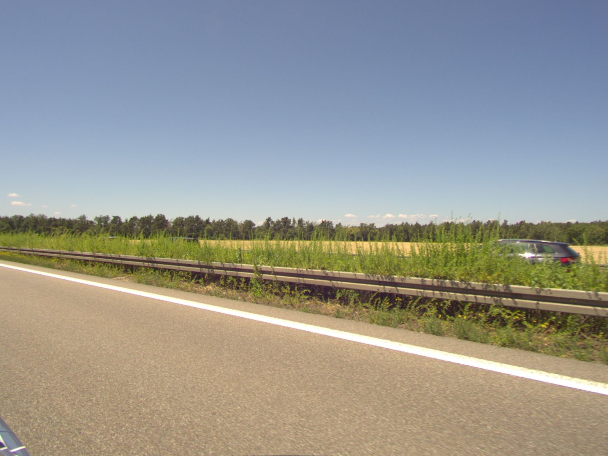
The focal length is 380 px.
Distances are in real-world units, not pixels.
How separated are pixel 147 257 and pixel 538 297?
10312mm

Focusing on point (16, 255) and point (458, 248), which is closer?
point (458, 248)

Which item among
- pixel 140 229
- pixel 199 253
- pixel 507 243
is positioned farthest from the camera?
pixel 140 229

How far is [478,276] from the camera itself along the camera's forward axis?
543 cm

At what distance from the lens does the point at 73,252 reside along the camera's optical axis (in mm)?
15434

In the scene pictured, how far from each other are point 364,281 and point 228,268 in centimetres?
376

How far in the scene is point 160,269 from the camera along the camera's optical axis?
11.1 meters

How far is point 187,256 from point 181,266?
321 millimetres

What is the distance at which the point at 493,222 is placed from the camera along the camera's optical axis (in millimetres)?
6422

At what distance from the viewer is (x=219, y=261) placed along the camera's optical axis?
9.29m

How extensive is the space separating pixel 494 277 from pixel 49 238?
22144mm

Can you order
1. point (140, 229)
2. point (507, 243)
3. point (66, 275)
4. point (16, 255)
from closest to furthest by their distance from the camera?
point (507, 243)
point (66, 275)
point (140, 229)
point (16, 255)

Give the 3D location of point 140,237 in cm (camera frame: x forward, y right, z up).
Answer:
(1311, -575, -33)

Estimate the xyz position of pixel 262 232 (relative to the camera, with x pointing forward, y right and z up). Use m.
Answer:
(9.44, -1.04, -0.11)

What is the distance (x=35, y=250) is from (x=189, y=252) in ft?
41.2

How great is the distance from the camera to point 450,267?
612 cm

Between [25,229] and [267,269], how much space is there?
742 inches

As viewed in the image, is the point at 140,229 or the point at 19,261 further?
the point at 19,261

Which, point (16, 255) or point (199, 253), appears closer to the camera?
point (199, 253)

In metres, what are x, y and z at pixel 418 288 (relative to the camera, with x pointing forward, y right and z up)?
(6.31, 1.88, -0.97)

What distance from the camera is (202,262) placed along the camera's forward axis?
9.61 m

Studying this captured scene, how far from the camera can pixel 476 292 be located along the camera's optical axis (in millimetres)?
5778

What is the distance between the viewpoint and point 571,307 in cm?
500
